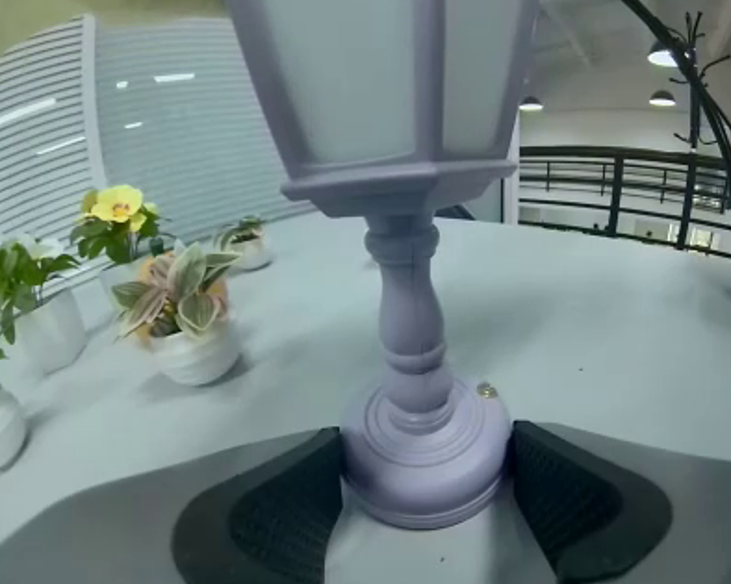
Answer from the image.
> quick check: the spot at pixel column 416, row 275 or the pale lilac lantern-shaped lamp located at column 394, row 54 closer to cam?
The pale lilac lantern-shaped lamp located at column 394, row 54
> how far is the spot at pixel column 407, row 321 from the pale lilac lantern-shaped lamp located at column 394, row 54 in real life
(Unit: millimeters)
62mm
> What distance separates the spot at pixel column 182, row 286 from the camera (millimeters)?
162mm
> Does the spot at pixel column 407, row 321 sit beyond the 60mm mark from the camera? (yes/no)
Yes
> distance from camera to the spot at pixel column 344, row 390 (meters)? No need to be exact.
0.16m
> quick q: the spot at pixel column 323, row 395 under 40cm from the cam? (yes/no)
Yes
